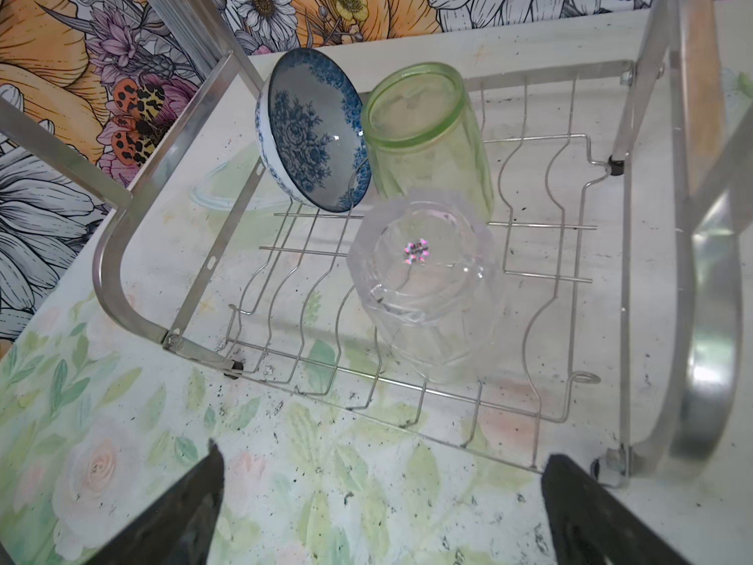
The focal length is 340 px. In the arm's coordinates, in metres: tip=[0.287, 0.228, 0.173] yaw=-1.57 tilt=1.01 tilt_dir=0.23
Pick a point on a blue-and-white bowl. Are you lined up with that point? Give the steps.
Blue-and-white bowl: at (308, 106)
Where the gripper would land if lowered straight down: (461, 476)
Gap right in the picture ≈ -0.092 m
Gap up in the picture ≈ 0.276 m
Picture right, in the arm's axes = (cos(yaw), sin(yaw)) = (cos(-1.57), sin(-1.57)) = (0.001, -1.000)
Picture up, in the arm's axes = (-sin(yaw), cos(yaw)) = (1.000, 0.001)
Move = gap right · picture right + gap up · picture up = -0.092 · (0.001, -1.000) + 0.276 · (1.000, 0.001) = (0.276, 0.092) m
New position = tip + move = (0.287, 0.228) + (0.276, 0.092) = (0.563, 0.320) m
Length of the move = √(0.276² + 0.092²) = 0.291 m
Lined up (within 0.02 m)? 0.291 ≥ 0.02, so no
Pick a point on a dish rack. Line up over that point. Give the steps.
Dish rack: at (732, 173)
Where the gripper would land if lowered straight down: (461, 476)
Gap right in the picture ≈ 0.102 m
Gap up in the picture ≈ 0.066 m
Picture right, in the arm's axes = (cos(yaw), sin(yaw)) = (cos(-1.57), sin(-1.57)) = (0.001, -1.000)
Picture up, in the arm's axes = (-sin(yaw), cos(yaw)) = (1.000, 0.001)
Move = gap right · picture right + gap up · picture up = 0.102 · (0.001, -1.000) + 0.066 · (1.000, 0.001) = (0.066, -0.102) m
New position = tip + move = (0.287, 0.228) + (0.066, -0.102) = (0.353, 0.126) m
Length of the move = √(0.066² + (-0.102)²) = 0.121 m
Already lined up (within 0.02 m)? 0.121 ≥ 0.02, so no
